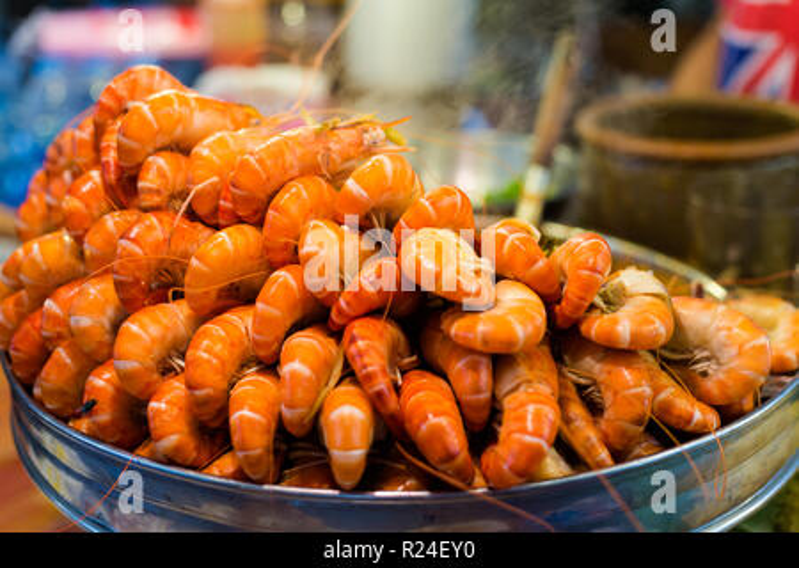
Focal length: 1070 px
Judging by the image, how wide do you think the orange shrimp at (299, 160) is, in meters? Reply in plain English.
0.026m
How far off is the orange shrimp at (299, 160) from whoever took this picture, in meters? Reply in plain English.
0.588m, roughly.
